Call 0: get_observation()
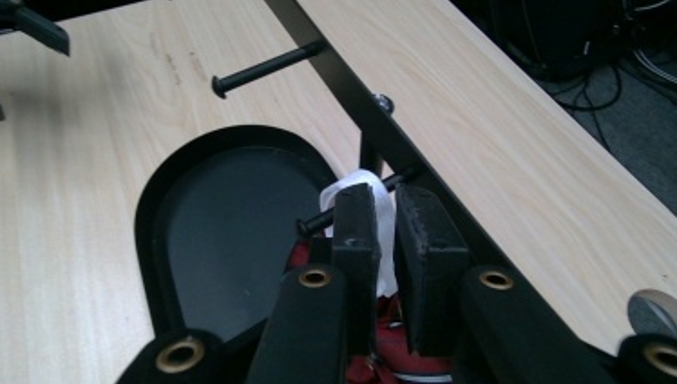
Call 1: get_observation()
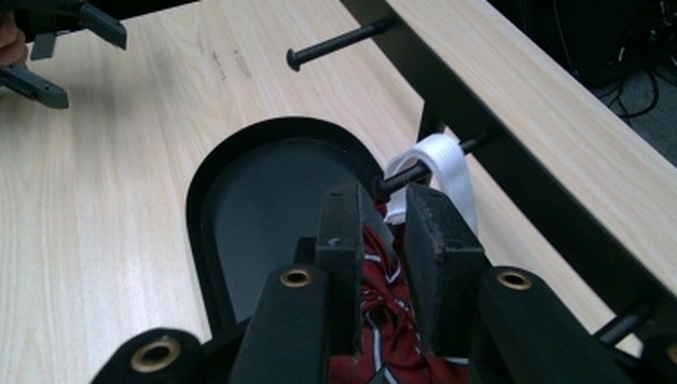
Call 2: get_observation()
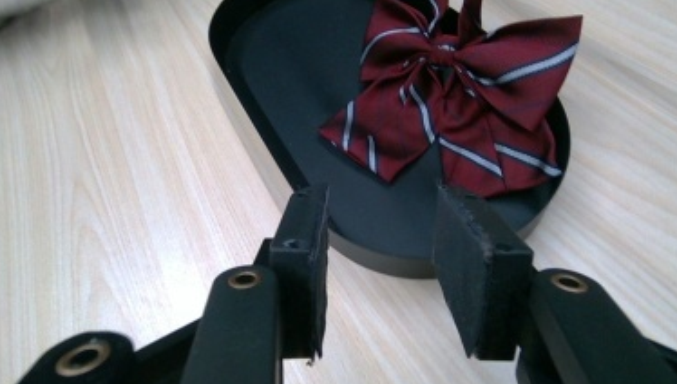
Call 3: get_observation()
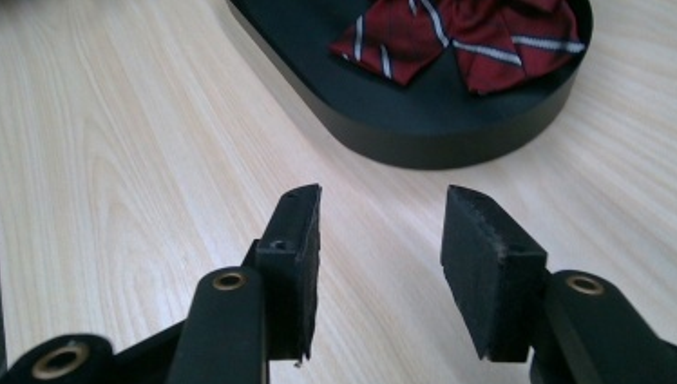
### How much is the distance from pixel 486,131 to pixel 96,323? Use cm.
Just about 20.5 cm.

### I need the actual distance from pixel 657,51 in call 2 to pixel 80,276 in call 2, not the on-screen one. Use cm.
Straight line: 39.7 cm.

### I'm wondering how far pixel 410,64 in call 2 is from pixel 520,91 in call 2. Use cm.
That's roughly 7.1 cm.

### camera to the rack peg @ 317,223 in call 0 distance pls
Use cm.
Somewhere near 9.8 cm.

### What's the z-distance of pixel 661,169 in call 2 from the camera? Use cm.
The depth is 21.2 cm.

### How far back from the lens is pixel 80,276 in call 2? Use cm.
It's roughly 23.8 cm from the lens.

